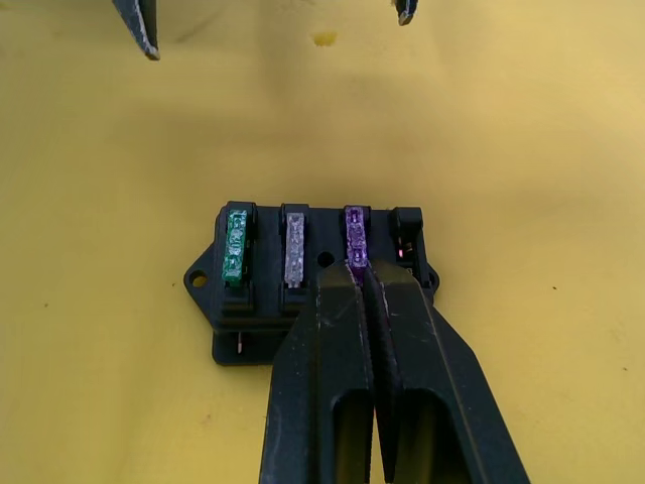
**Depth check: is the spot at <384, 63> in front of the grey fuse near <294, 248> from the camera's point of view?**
no

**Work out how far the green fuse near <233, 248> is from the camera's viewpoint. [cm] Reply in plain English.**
In this image, the depth of the green fuse near <233, 248> is roughly 11.2cm.

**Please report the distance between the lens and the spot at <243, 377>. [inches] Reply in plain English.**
Along the camera's viewing axis, the spot at <243, 377> is 4.4in out.

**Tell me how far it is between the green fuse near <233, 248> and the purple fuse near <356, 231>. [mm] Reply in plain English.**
Measured in 3D, the distance from the green fuse near <233, 248> to the purple fuse near <356, 231> is 36mm.

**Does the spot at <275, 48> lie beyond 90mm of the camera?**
yes

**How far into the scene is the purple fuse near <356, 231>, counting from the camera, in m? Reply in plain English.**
Along the camera's viewing axis, the purple fuse near <356, 231> is 0.119m out.

